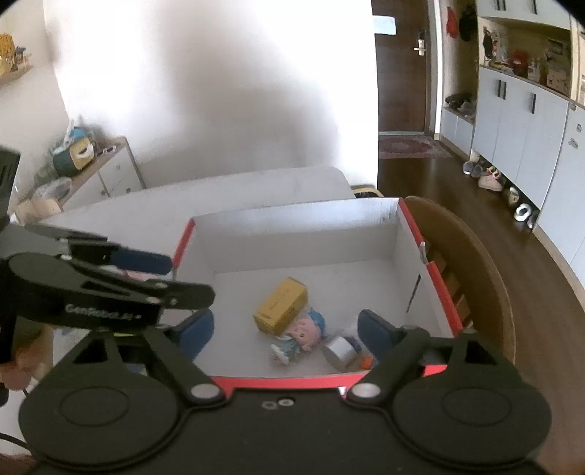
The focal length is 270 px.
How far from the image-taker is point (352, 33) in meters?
0.862

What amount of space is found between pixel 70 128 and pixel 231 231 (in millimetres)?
1322

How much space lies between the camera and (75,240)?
152 millimetres

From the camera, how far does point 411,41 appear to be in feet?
6.221

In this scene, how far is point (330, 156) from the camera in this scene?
1.288 metres

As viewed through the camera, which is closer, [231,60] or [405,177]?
[231,60]

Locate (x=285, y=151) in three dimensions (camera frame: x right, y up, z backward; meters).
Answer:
(-0.010, 0.483, -1.266)

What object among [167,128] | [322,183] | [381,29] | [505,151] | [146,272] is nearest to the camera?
[146,272]

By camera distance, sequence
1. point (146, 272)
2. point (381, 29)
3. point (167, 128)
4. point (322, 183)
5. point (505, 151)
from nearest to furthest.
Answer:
1. point (146, 272)
2. point (322, 183)
3. point (167, 128)
4. point (505, 151)
5. point (381, 29)

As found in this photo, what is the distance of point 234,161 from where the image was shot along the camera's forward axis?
129.6 cm

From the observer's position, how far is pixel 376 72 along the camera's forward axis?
3.234ft

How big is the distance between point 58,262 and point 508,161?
2.302 meters

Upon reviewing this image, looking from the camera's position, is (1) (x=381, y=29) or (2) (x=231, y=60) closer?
(2) (x=231, y=60)

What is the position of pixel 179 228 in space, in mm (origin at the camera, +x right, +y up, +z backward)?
(-219, 45, -524)

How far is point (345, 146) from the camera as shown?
124.9 centimetres

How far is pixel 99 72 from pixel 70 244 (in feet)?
4.533

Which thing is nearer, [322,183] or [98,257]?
[98,257]

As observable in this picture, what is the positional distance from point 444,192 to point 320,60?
1.387 meters

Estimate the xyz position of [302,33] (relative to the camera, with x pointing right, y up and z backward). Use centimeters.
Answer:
(6.5, 91.1, -87.4)

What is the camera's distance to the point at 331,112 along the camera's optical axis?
3.713ft

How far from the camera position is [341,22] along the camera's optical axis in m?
0.830

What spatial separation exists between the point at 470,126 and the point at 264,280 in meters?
2.479

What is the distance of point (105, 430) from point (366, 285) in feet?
1.146
